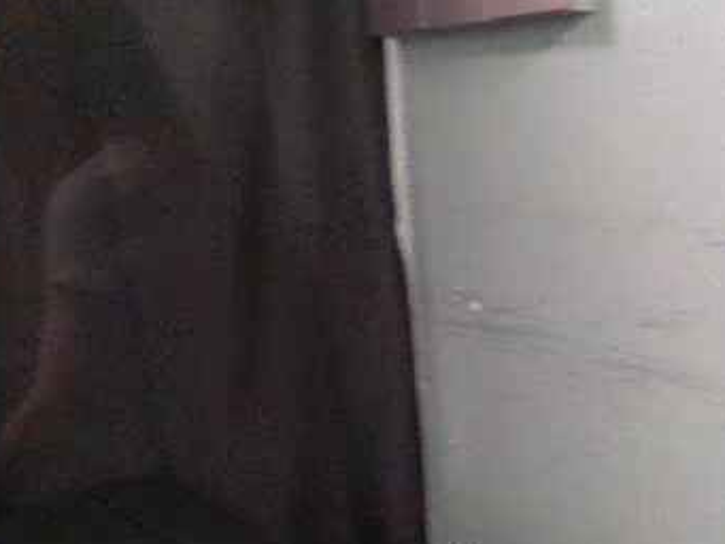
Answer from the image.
Q1. Less than 1800 mm between the lens and the surface at (541, 345)?
A. No B. Yes
A1. B. Yes

Q2. From the camera's point of view, is the surface at (485, 13) or the surface at (324, 86) farther away?
A. the surface at (485, 13) B. the surface at (324, 86)
A2. B. the surface at (324, 86)

Q3. Would you say the surface at (147, 196) sits under 2000 mm away from the camera?
A. Yes B. No
A3. A. Yes

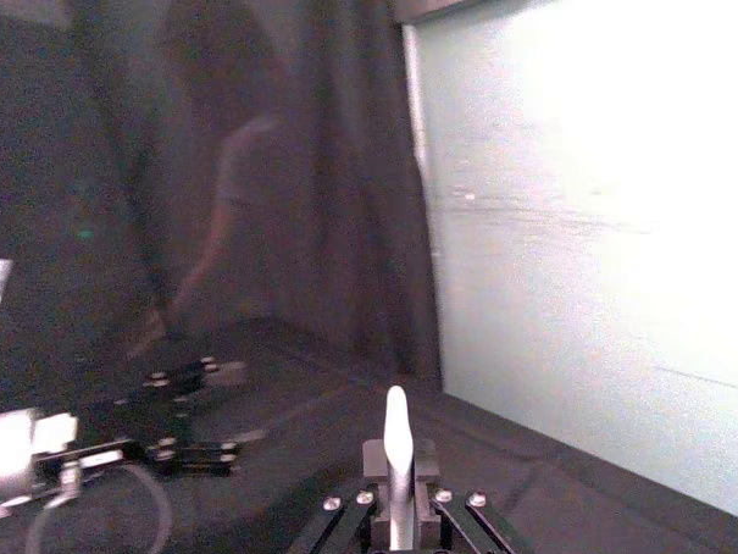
Q4. Less than 400 mm between the lens and the surface at (99, 118)?
A. Yes B. No
A4. B. No

Q5. From the camera's point of view, is the surface at (103, 201) or the surface at (34, 541) farther away?
A. the surface at (103, 201) B. the surface at (34, 541)
A5. A. the surface at (103, 201)

Q6. Would you say the surface at (17, 116) sits under 1000 mm away from the camera?
A. Yes B. No
A6. A. Yes

